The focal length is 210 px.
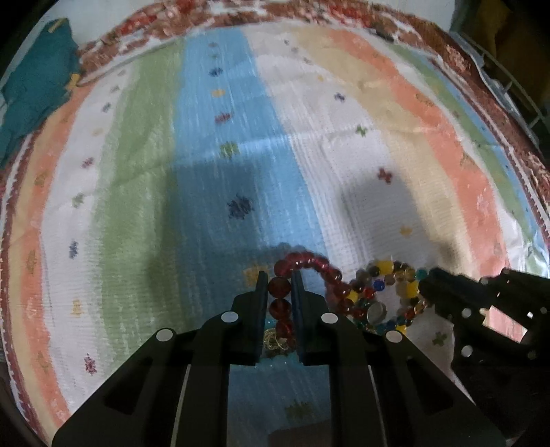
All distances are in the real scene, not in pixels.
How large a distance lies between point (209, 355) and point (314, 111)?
9.50 inches

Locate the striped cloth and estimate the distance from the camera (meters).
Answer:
(240, 144), 0.192 meters

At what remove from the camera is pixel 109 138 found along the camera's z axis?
191 mm

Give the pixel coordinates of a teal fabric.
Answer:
[31,86]

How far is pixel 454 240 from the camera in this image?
17.4cm

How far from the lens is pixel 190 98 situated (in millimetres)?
217

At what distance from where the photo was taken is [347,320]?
7.5cm

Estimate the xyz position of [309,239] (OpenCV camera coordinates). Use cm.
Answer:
(2.4, 1.0, 16.6)

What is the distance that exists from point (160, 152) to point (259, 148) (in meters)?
0.107

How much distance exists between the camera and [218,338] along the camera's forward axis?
6.4cm

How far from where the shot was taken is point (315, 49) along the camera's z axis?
0.934 ft

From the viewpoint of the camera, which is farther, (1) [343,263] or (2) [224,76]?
(2) [224,76]

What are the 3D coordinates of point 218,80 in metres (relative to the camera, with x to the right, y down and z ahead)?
(-0.082, -0.200, 0.231)

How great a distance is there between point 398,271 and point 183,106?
29.5 centimetres

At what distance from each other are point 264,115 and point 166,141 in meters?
0.110

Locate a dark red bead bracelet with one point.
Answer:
[309,263]

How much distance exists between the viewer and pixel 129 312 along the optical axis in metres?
0.131

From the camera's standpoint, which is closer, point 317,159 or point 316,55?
point 317,159

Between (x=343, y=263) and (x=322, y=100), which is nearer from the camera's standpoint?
(x=343, y=263)

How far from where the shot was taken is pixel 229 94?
0.220 m
